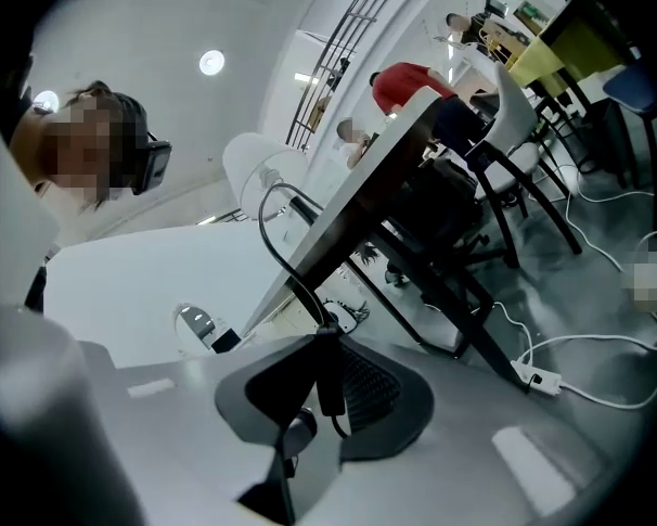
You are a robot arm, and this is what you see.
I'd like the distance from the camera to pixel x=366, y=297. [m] 2.134 meters
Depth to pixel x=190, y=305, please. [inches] 62.4 inches
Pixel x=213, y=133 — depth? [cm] 301.7 centimeters
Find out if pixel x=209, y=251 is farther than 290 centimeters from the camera No
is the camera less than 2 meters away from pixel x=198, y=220 No
